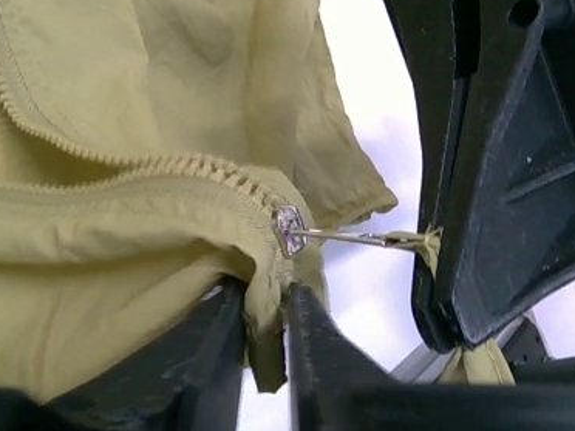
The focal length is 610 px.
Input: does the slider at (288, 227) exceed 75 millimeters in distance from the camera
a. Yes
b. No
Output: a
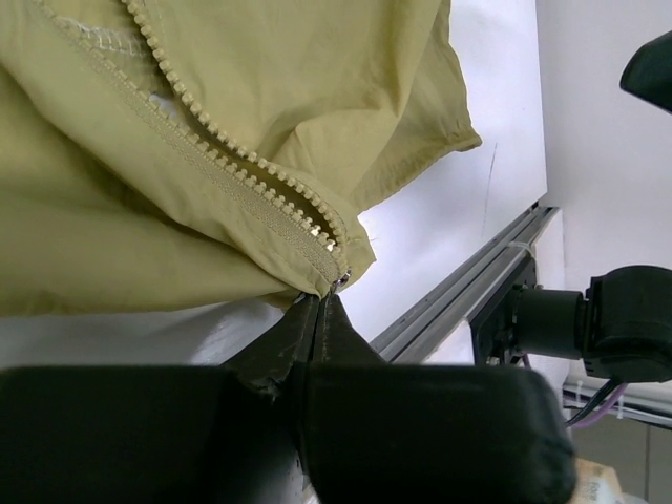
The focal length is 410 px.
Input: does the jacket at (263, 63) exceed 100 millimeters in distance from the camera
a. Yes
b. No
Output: a
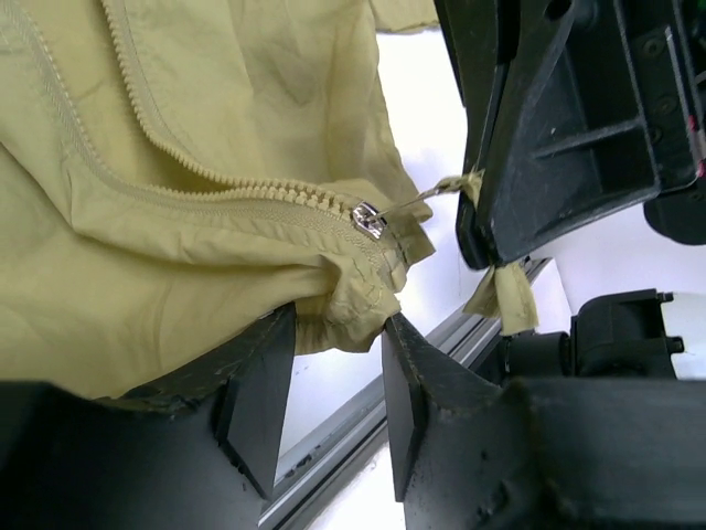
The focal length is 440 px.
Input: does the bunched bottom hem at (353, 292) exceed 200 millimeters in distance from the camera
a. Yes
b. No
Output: b
